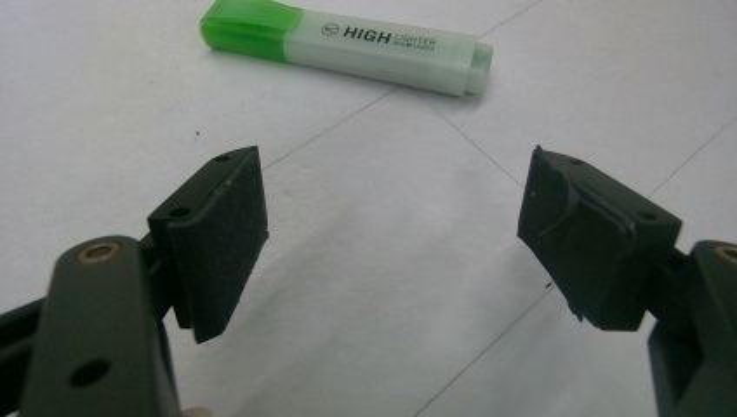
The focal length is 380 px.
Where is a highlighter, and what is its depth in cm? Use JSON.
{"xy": [433, 59], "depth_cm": 14.1}
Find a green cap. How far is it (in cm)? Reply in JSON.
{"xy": [244, 25], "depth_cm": 15.4}
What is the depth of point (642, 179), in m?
0.132
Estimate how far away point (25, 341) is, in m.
0.062
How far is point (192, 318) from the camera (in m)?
0.078
